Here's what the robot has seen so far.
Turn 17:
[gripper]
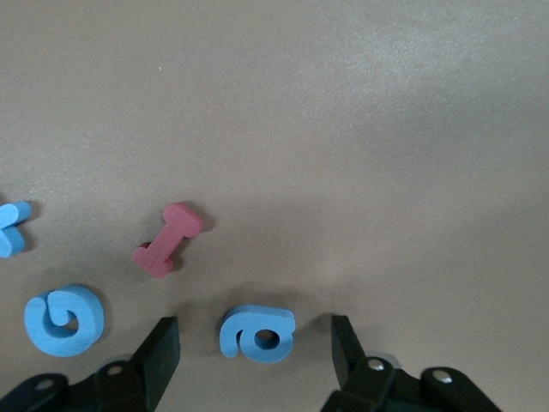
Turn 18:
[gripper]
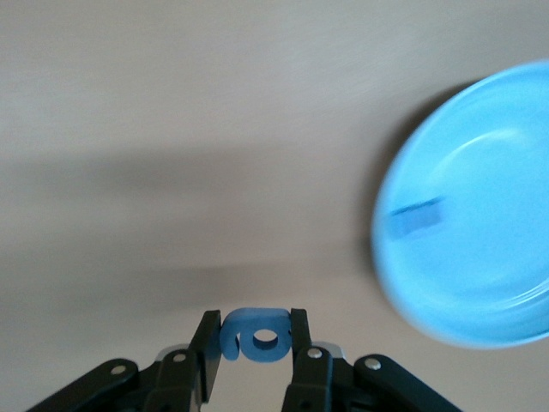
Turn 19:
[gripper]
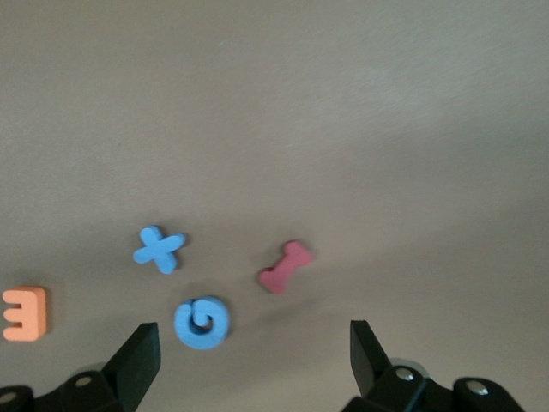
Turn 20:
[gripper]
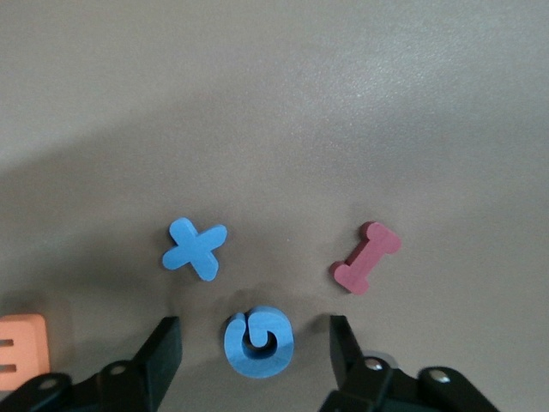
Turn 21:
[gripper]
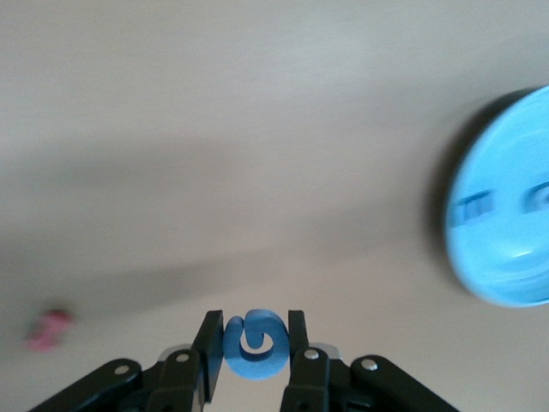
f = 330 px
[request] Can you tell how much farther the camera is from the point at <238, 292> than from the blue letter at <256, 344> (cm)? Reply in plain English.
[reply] About 12.0 cm.
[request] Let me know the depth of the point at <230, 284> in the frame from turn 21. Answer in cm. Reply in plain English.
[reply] 26.9 cm, roughly.
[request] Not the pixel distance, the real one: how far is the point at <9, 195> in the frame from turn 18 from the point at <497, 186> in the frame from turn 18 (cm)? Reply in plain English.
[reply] Best guess: 33.9 cm.
